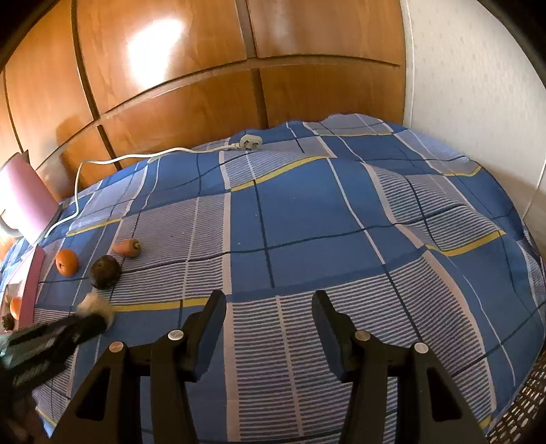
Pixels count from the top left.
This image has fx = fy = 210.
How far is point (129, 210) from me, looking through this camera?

I'd estimate 28.1 cm.

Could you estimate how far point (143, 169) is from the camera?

I'd say 36.2 cm.

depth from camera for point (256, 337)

Around 13.4 cm.

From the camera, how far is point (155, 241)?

22.1 cm.

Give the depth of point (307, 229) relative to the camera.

Maybe 20.2 cm.

